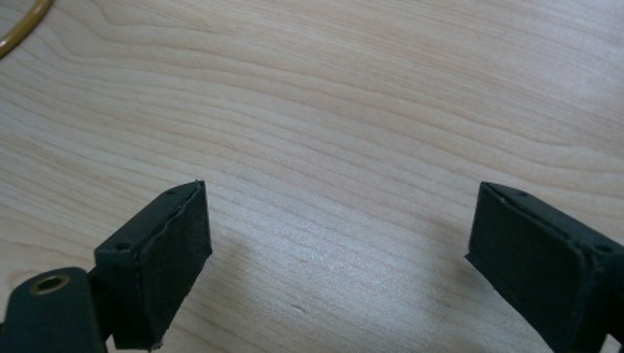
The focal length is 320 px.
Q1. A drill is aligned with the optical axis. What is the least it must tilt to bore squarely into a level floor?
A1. 24°.

